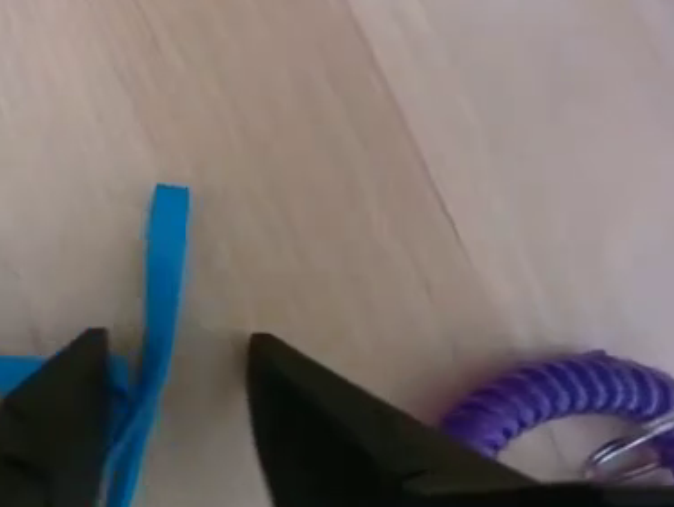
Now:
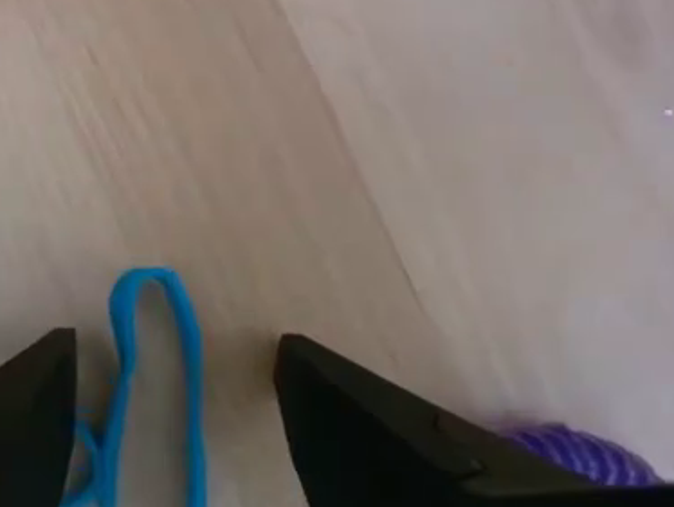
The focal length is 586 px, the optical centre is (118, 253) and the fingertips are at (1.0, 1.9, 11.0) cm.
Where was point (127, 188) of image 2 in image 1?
[161, 114]
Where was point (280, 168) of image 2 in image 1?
[315, 96]
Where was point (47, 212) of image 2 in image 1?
[83, 140]
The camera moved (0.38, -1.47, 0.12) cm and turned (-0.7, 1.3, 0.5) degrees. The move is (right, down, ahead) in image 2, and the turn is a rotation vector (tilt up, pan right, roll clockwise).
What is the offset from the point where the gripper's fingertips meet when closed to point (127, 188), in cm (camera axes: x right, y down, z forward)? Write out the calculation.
Same point in image 1: (161, 114)
Lens distortion: small
Without the rotation = (161, 114) rotated by (0.7, -1.3, -0.5) degrees = (147, 106)
Parallax in y = 106 - 188 = -82 px
Pixels from centre = 106 - 253 = -147 px
Depth = (focal length × move down - pixels from centre × move ahead) / parallax = (586 × (-1.47) - (-147) × 0.12) / (-82) = (-861.42 - (-17.64)) / (-82) = -843.78 / (-82) = 10.3 cm
Right of the camera = (x - centre x) × depth / focal length = (127 - 118) × 10.3 / 586 = 0.2 cm
Down from the camera = (y - centre y) × depth / focal length = (188 - 253) × 10.3 / 586 = -1.1 cm
Offset = (right, down, depth) - fingertips = (0.2, -1.1, 10.3) - (1.0, 1.9, 11.0) = (-0.8, -3.0, -0.7) cm
Would closing now pinch that exact spot? no
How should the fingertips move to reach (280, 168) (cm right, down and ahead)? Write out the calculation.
Same point in image 1: (315, 96)
Lens distortion: small
Without the rotation = (315, 96) rotated by (0.7, -1.3, -0.5) degrees = (300, 88)
Parallax in y = 88 - 168 = -80 px
Pixels from centre = 88 - 253 = -165 px
Depth = (focal length × move down - pixels from centre × move ahead) / parallax = (586 × (-1.47) - (-165) × 0.12) / (-80) = (-861.42 - (-19.8)) / (-80) = -841.62 / (-80) = 10.5 cm
Right of the camera = (x - centre x) × depth / focal length = (280 - 118) × 10.5 / 586 = 2.9 cm
Down from the camera = (y - centre y) × depth / focal length = (168 - 253) × 10.5 / 586 = -1.5 cm
Offset = (right, down, depth) - fingertips = (2.9, -1.5, 10.5) - (1.0, 1.9, 11.0) = (1.9, -3.4, -0.5) cm
Would closing now pinch that exact spot? no
